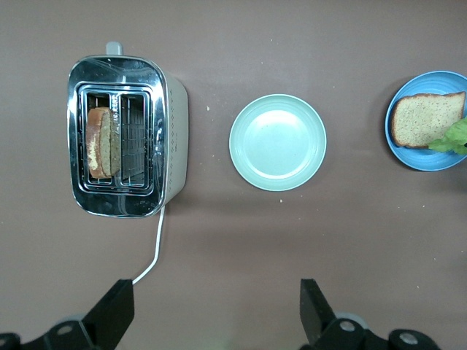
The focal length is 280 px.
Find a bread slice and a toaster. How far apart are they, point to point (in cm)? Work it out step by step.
Bread slice: at (422, 118), depth ≈ 56.3 cm
Toaster: at (147, 100), depth ≈ 41.8 cm
Gap across the image ≈ 50.6 cm
Depth gap = 56.3 − 41.8 = 14.5 cm
Total distance = √(gap across the image² + depth gap²) = √(50.6² + 14.5²) = 52.6 cm
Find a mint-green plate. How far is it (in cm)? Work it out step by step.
Position in the image: (278, 133)
Opposite edges: (229, 142), (325, 142)
Size in the image = 325 − 229 = 96 px
Physical size ≈ 19.8 cm
Depth = focal length × physical size / size in the image = 280 × 19.8 / 96 = 57.8 cm
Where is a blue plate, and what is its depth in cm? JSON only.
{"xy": [440, 82], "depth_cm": 56.6}
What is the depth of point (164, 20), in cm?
57.0
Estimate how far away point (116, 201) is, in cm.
44.4
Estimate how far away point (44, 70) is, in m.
0.594
